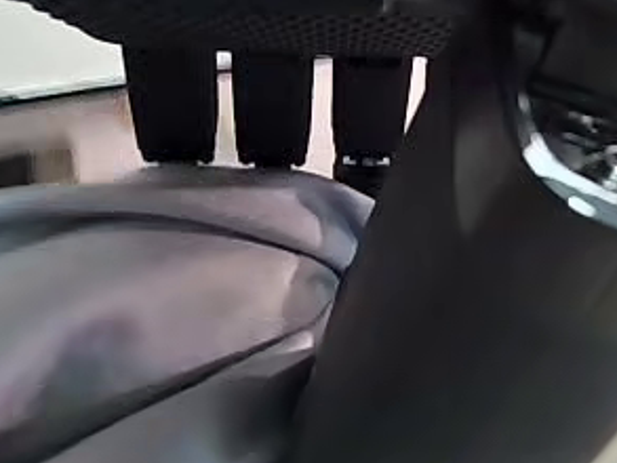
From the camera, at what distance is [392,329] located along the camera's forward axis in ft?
0.242

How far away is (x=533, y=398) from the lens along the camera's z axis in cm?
6.9

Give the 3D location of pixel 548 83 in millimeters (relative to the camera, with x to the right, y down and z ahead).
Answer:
(26, -16, 65)

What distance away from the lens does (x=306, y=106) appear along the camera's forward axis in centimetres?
13.3

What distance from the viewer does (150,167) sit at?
0.425 ft

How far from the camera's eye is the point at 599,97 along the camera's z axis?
6.6 cm

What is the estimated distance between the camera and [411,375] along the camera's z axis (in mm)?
73

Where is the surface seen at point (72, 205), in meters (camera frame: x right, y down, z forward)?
(-0.038, -0.005, 0.107)

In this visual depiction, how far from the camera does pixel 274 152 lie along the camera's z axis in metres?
0.140

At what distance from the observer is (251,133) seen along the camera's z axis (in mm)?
136

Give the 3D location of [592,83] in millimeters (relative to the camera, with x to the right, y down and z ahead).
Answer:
(30, -16, 65)

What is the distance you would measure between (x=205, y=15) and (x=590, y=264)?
0.173 feet

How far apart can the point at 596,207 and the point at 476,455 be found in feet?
0.113

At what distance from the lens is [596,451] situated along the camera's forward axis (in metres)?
0.078
